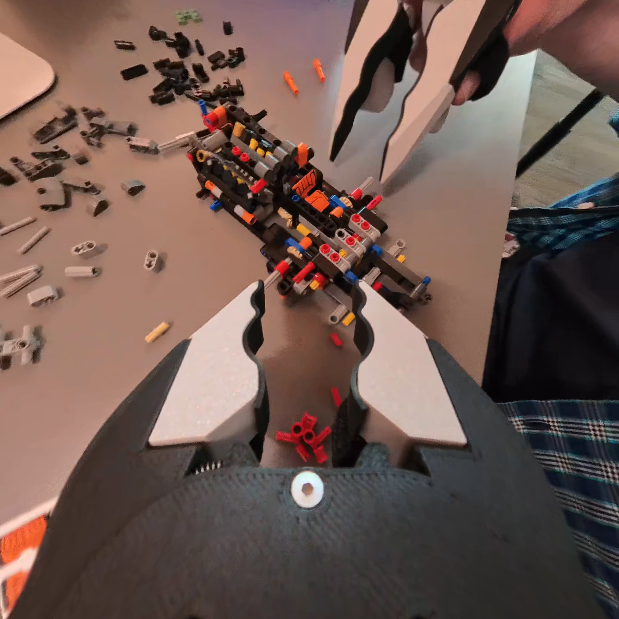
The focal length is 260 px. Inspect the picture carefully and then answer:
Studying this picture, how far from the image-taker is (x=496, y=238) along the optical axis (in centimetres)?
22.5

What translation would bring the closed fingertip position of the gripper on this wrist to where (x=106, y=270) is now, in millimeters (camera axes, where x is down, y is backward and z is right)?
(-12, -33, -144)

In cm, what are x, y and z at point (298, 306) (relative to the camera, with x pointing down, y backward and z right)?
(-0.2, -19.0, -0.8)

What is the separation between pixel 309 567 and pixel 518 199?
1.656 metres

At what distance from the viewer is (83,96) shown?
0.231 meters

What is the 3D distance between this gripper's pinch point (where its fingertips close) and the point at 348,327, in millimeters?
54

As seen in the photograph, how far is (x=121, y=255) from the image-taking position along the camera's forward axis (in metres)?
0.189

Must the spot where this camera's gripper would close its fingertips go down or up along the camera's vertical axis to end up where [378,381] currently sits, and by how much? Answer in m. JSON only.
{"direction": "down", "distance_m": 0.037}

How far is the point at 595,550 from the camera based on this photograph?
0.132 meters

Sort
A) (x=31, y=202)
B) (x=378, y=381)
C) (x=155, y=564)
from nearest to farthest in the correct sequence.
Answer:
(x=155, y=564), (x=378, y=381), (x=31, y=202)

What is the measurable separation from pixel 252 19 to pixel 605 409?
1.496ft

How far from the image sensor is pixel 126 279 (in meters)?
0.184

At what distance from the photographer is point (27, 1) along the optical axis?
0.261 m

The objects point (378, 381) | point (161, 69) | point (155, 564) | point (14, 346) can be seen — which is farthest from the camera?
point (161, 69)

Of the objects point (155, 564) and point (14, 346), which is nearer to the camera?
point (155, 564)

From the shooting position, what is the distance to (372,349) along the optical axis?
0.087 meters

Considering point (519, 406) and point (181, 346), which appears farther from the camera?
point (519, 406)

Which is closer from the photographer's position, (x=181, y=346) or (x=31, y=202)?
(x=181, y=346)

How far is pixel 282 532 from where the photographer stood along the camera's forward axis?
44 millimetres

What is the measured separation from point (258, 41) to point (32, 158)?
9.56 inches

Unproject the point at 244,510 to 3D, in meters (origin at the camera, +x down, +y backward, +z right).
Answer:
(0.036, -0.046, -0.012)

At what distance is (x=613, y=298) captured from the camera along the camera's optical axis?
16.5 centimetres

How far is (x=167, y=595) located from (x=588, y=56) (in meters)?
0.384

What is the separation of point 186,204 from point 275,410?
0.566 feet

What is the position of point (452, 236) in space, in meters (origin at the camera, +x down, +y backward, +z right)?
(-0.063, -0.222, 0.122)

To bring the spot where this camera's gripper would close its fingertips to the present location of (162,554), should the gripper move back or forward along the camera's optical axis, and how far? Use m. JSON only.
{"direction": "back", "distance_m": 0.110}

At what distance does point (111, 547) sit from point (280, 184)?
0.598ft
